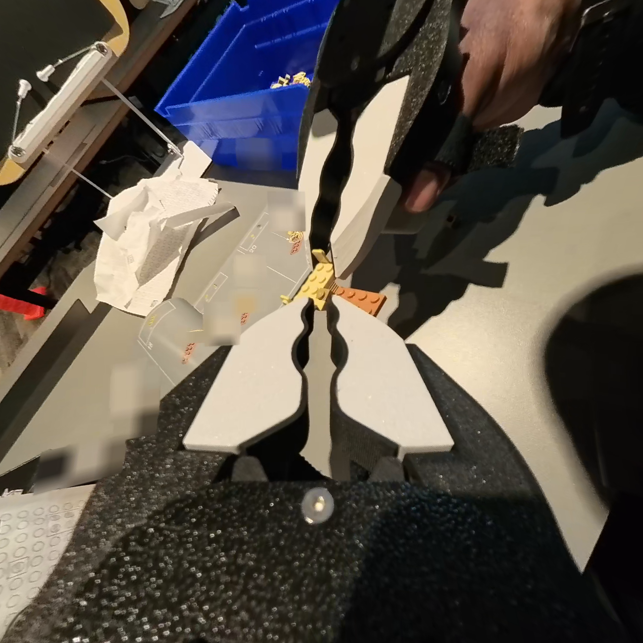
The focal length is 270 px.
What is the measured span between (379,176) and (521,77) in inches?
3.78

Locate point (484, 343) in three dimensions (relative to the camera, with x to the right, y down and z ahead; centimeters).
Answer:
(11.6, 1.6, 19.0)

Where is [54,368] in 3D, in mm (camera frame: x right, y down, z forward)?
(-435, 77, 441)

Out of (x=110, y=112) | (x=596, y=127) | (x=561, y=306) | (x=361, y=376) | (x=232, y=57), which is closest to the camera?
(x=361, y=376)

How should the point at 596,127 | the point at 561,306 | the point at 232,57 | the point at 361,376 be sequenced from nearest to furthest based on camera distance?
1. the point at 361,376
2. the point at 561,306
3. the point at 596,127
4. the point at 232,57

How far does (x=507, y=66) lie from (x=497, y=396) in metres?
0.18

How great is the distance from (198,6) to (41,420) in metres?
2.06

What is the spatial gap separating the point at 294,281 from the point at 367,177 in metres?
0.16

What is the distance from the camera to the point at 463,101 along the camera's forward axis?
0.417ft

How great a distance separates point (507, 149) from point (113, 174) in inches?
73.53

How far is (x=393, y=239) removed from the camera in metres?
0.25

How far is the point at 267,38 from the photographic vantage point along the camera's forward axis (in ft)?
1.37

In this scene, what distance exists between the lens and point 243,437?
6.4 centimetres

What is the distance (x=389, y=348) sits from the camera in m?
0.09

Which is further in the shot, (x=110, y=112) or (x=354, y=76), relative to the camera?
(x=110, y=112)

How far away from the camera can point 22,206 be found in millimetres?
1377

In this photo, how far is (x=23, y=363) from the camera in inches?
19.54

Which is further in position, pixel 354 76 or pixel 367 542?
pixel 354 76

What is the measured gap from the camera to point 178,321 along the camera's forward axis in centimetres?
28.8

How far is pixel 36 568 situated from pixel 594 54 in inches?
18.37

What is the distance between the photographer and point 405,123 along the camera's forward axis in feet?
0.38

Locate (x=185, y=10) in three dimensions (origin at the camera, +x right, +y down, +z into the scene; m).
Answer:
(-0.645, -1.483, 1.292)

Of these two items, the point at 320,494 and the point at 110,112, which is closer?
the point at 320,494
